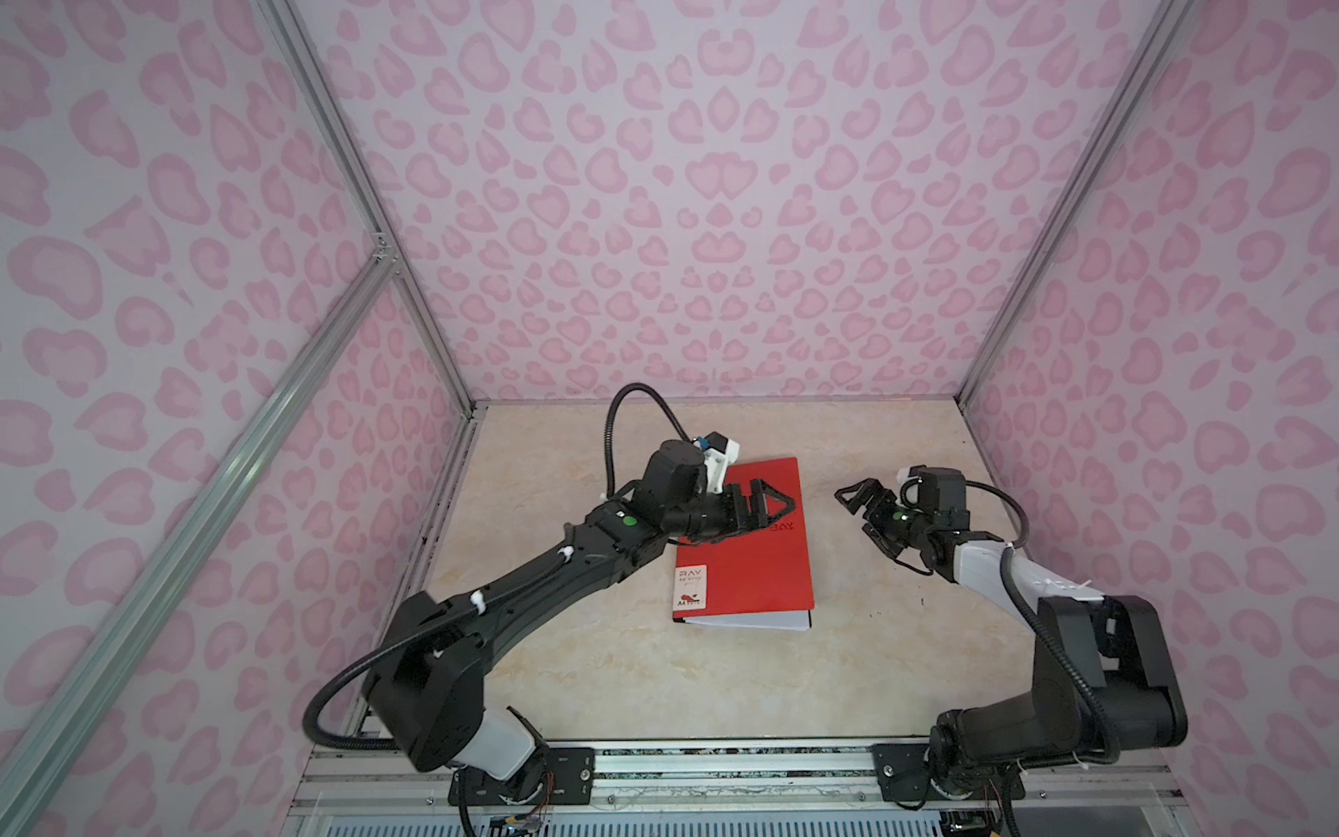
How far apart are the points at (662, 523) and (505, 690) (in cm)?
45.1
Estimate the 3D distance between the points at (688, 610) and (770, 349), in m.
0.595
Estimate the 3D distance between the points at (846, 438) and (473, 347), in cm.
85.5
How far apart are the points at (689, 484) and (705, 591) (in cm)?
33.6
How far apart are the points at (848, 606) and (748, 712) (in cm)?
25.4
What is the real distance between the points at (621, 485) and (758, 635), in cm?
41.1
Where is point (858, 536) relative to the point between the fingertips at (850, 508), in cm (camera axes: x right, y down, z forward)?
3.7, 6.0, 6.8
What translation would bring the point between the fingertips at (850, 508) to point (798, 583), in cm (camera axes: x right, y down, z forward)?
-10.2, 12.1, -4.7
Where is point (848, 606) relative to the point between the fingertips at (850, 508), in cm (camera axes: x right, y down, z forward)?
-0.9, 17.0, -1.6
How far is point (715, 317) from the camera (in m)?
1.101
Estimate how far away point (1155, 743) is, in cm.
44.0
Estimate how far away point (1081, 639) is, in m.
0.453
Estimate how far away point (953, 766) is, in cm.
66.3
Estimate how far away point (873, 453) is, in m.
1.140
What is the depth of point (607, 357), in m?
1.173
